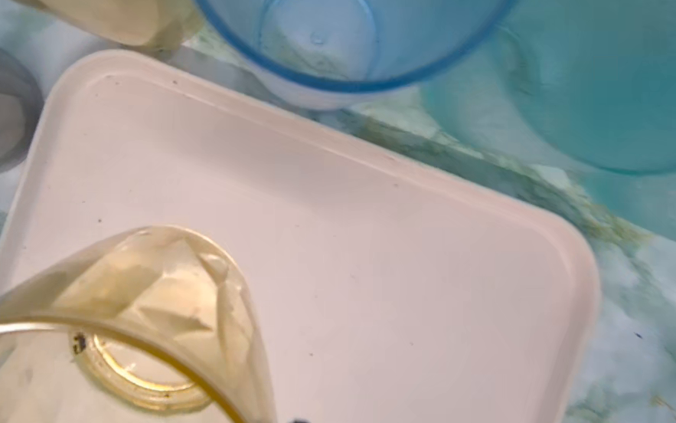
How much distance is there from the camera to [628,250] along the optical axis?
0.271 m

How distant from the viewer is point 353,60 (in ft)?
0.811

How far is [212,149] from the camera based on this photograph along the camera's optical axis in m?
0.243

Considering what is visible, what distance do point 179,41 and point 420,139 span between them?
12.5 centimetres

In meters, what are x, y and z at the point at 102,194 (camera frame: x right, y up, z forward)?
(-0.115, 0.008, 0.238)

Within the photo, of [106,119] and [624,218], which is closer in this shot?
[106,119]

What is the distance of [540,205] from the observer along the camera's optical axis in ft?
0.866

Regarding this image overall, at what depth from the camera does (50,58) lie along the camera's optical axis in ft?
0.766

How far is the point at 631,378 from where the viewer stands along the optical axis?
276 mm

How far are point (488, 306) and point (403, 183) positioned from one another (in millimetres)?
67

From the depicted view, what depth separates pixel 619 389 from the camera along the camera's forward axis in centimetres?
27.6

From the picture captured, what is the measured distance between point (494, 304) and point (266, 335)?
4.29 inches

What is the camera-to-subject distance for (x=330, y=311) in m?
0.256

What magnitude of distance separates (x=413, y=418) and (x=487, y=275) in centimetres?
7.3

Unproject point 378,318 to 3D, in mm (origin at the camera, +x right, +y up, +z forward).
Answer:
(18, -47, 258)

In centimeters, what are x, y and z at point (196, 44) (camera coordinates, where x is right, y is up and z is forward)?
(-6.9, 7.7, 24.0)

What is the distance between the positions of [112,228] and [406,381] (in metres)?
0.157

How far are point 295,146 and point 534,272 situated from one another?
0.125m

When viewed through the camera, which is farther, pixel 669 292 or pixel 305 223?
pixel 669 292

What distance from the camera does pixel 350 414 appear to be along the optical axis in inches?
10.28

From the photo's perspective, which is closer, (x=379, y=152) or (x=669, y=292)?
(x=379, y=152)
